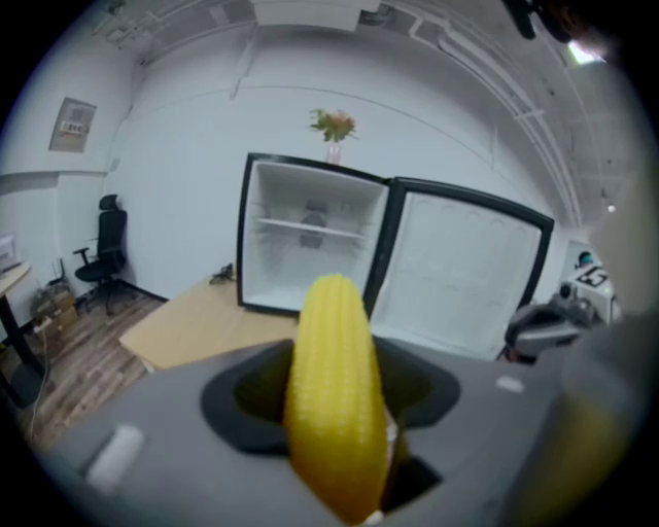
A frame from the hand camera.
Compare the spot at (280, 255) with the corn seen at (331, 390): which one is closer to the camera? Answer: Pretty sure it's the corn seen at (331, 390).
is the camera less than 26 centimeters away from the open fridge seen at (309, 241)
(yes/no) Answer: No
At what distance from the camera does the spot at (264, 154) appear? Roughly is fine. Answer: Somewhere near 34 centimeters.
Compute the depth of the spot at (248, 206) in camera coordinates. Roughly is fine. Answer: Depth: 37 centimeters.
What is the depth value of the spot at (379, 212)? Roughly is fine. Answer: The depth is 42 centimeters.
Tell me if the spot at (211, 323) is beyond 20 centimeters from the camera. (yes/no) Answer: Yes
